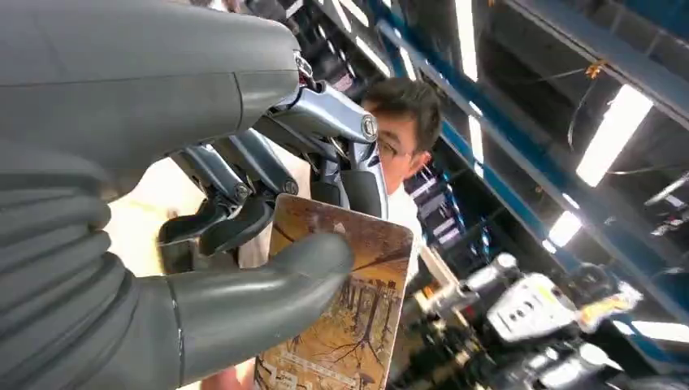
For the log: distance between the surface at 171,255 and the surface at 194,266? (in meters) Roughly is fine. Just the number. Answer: 0.04
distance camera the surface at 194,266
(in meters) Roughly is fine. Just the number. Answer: 0.54
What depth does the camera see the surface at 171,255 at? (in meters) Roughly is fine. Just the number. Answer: 0.51
